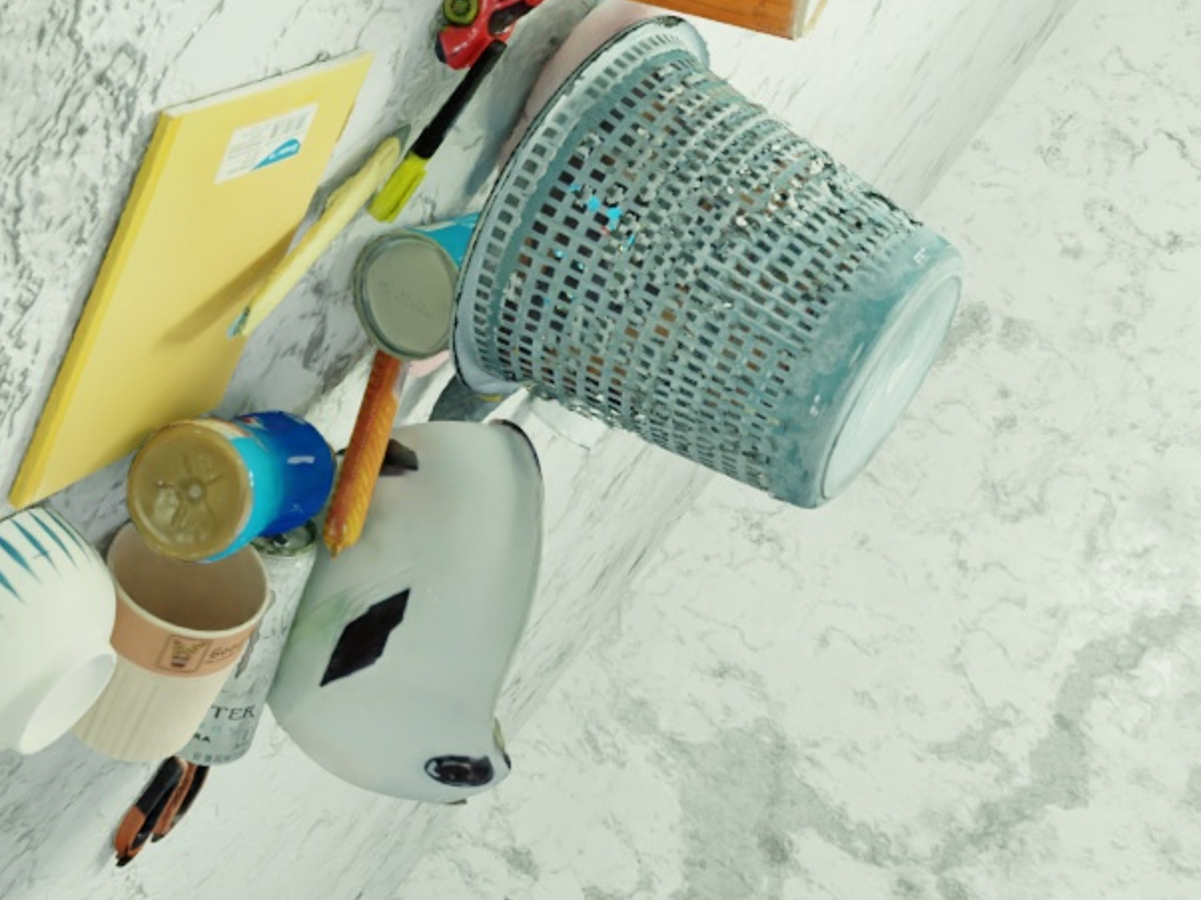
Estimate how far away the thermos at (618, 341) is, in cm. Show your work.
Edges: (529, 242), (720, 468)
True span across the view ~ 24.0 cm
Apparent span = sqrt((720 - 529)**2 + (468 - 242)**2) = 296 px
Focal length ~ 1830 px
Depth = focal length * true span / apparent span = 1830 * 24.0 / 296 = 148.4 cm
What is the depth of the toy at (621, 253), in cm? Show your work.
Edges: (668, 60), (668, 449)
True span across the view ~ 26.0 cm
Apparent span = 449 - 60 = 389 px
Depth = focal length * true span / apparent span = 1830 * 26.0 / 389 = 122.3 cm
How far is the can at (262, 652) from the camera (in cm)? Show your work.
Edges: (293, 530), (209, 767)
True span across the view ~ 13.8 cm
Apparent span = sqrt((293 - 209)**2 + (767 - 530)**2) = 251 px
Depth = focal length * true span / apparent span = 1830 * 13.8 / 251 = 100.6 cm
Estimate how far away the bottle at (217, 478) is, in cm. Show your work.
Edges: (126, 482), (334, 480)
True span across the view ~ 10.5 cm
Apparent span = sqrt((334 - 126)**2 + (482 - 480)**2) = 208 px
Depth = focal length * true span / apparent span = 1830 * 10.5 / 208 = 92.4 cm
